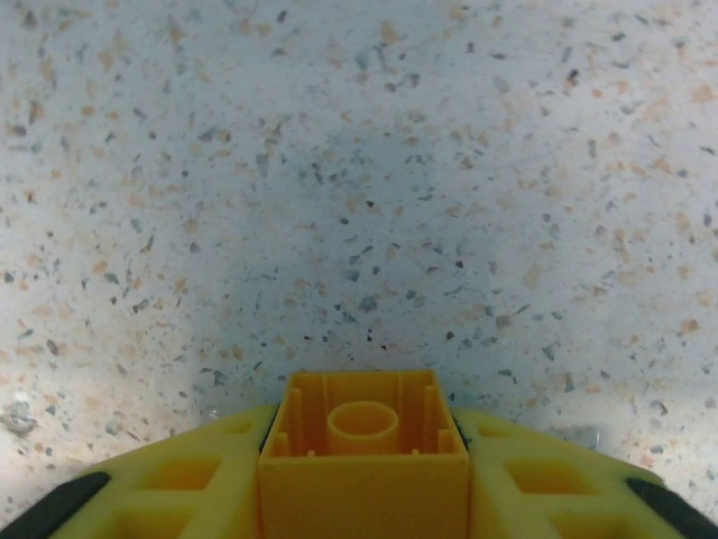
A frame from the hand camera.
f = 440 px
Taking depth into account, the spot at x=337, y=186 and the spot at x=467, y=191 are 3 cm apart.
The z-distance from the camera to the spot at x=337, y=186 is 9 cm.
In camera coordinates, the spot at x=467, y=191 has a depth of 9 cm.
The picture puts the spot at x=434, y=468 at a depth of 7 cm.
